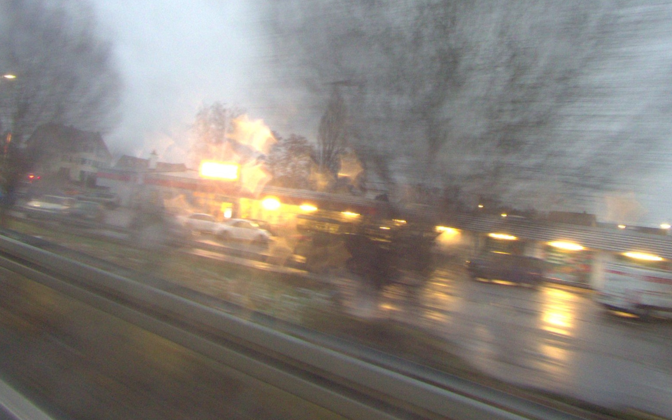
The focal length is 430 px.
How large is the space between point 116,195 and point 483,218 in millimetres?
48609

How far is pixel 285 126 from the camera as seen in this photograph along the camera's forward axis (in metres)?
5.32

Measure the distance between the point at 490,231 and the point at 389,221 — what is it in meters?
1.26

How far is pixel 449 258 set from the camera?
572cm

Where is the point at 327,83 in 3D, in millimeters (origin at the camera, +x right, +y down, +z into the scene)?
(-82, -1192, 4207)

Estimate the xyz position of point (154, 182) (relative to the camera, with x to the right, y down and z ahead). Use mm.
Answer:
(-22202, -3263, 53692)

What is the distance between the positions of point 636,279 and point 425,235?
18.6 meters

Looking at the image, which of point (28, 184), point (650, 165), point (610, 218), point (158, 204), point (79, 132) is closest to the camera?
point (650, 165)

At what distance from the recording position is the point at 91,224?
72.9ft

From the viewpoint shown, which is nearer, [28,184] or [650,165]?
[650,165]

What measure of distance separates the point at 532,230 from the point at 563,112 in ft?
4.77

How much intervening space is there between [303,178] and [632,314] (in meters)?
21.3

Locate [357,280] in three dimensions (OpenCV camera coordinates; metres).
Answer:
(0.44, 1.38, 8.68)

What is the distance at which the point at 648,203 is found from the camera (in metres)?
4.67

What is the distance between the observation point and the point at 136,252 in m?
20.2

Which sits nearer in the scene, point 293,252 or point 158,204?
point 293,252

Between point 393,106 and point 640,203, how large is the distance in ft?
10.2

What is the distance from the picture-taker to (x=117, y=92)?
43.6 feet

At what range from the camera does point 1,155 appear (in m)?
12.3

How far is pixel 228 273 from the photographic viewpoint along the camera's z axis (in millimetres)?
18030

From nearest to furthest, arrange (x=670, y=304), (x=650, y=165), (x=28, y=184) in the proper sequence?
(x=650, y=165), (x=670, y=304), (x=28, y=184)

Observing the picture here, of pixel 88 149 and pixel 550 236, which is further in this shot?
pixel 88 149

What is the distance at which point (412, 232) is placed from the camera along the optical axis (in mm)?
5441
